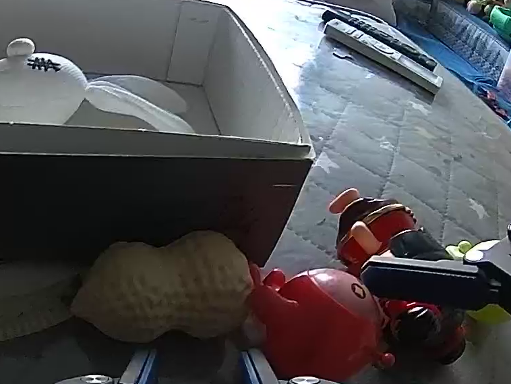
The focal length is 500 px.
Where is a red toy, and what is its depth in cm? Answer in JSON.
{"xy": [321, 319], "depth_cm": 18.4}
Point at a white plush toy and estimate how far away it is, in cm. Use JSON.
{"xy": [25, 88], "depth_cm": 24.5}
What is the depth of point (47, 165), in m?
0.174
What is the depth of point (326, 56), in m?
0.509
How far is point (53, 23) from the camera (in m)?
0.318
